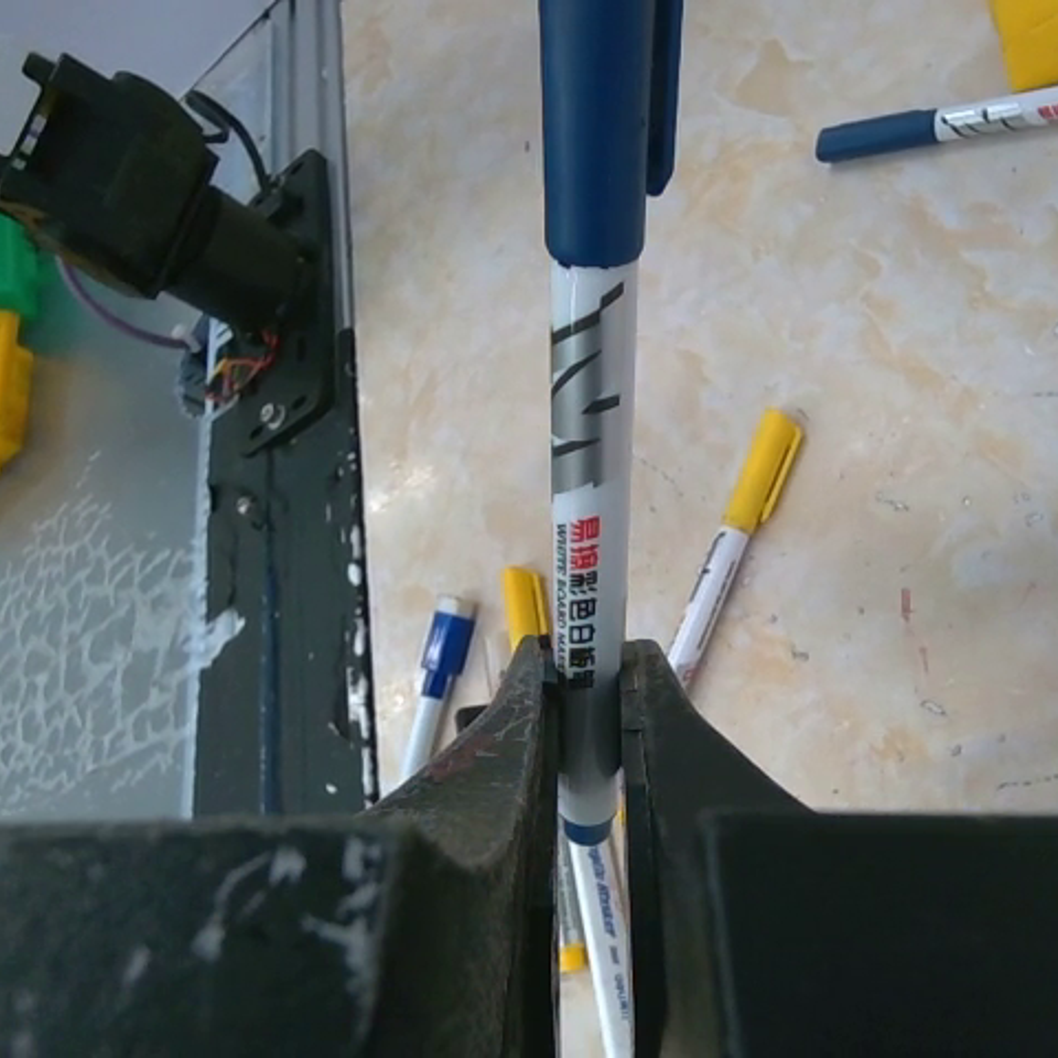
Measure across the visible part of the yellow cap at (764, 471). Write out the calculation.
Physical size: about 4.0 cm
Endpoints: (741, 531), (786, 416)
Apparent size = sqrt((786 - 741)^2 + (531 - 416)^2) = 123 px
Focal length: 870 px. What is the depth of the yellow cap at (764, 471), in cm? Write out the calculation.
Depth = focal length * physical size / apparent size = 870 * 4.0 / 123 = 28.3 cm
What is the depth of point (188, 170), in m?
0.408
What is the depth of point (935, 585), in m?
0.247
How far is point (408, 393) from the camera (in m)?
0.417
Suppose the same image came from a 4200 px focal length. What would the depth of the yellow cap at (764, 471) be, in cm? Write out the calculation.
Depth = focal length * physical size / apparent size = 4200 * 4.0 / 123 = 136.6 cm
